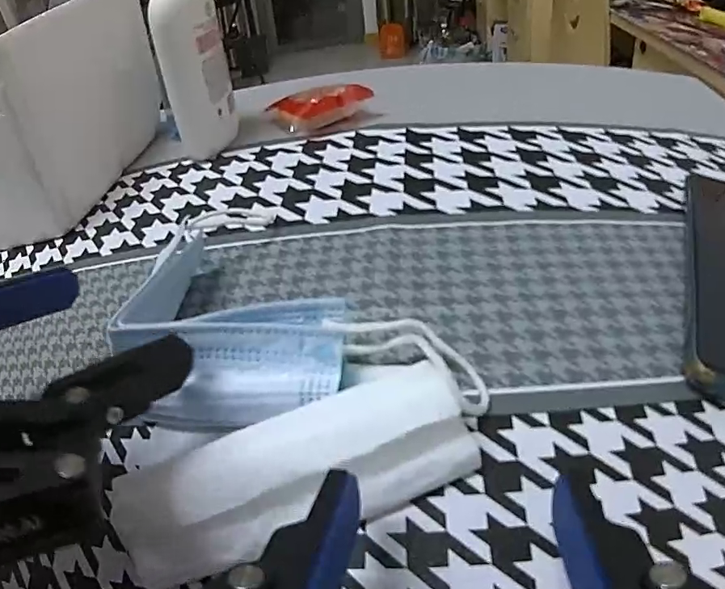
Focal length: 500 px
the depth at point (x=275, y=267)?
244 mm.
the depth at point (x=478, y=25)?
2514 mm.
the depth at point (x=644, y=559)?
69 mm.
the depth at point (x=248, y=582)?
73 mm.
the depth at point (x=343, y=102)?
350 mm.
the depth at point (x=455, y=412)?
143 mm.
